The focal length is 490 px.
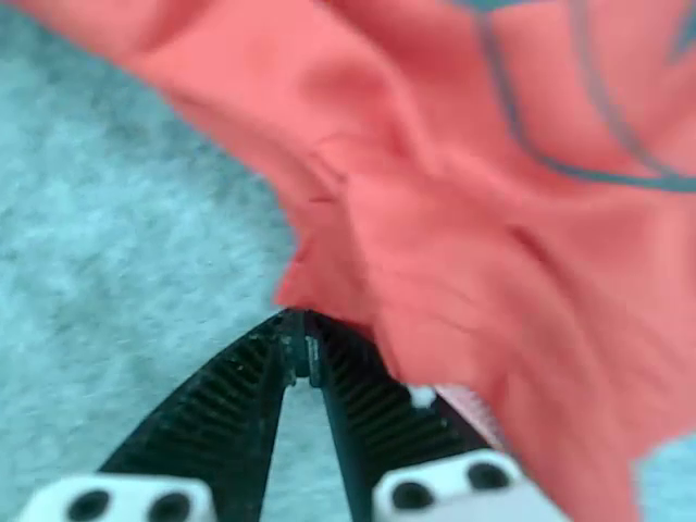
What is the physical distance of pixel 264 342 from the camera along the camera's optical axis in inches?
4.57

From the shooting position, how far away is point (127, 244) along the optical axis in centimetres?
13.2

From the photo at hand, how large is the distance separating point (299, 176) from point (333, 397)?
53 mm

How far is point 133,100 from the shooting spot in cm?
11.9

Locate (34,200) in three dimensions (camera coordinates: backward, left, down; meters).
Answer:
(-0.124, 0.077, -0.014)

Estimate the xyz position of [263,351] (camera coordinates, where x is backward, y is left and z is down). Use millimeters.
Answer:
(-114, 18, 22)

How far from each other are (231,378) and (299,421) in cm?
6.7

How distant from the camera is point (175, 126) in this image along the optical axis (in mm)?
123

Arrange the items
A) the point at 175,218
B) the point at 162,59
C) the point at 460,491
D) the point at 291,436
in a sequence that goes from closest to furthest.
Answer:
the point at 460,491 → the point at 162,59 → the point at 175,218 → the point at 291,436

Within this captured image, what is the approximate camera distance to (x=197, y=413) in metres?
0.094

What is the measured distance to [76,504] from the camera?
72 millimetres

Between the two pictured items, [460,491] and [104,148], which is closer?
[460,491]

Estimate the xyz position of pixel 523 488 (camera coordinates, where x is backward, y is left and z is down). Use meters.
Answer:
(-0.075, -0.027, 0.035)

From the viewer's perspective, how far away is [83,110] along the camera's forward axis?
0.118m

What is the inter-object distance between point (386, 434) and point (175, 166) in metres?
0.083

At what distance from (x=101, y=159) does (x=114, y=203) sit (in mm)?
12

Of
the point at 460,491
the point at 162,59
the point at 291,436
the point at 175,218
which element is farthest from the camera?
the point at 291,436

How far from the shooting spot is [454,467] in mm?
78

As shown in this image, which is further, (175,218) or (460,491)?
(175,218)

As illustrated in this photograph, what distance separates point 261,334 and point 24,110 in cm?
7.6

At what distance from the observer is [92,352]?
0.470ft

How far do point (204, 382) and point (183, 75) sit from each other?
6.7 cm

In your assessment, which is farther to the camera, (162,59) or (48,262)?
(48,262)
